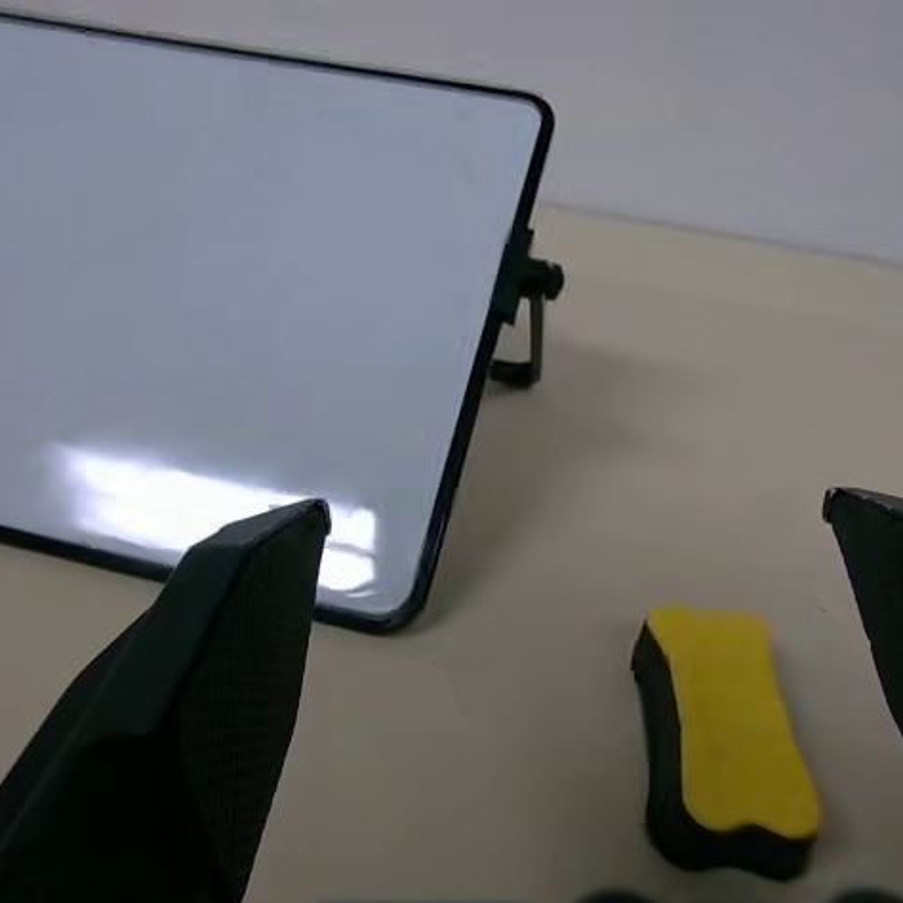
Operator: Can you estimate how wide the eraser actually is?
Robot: 3.7 centimeters.
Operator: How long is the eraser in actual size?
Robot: 7.1 centimeters.
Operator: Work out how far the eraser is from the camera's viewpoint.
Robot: 18.5 centimeters.
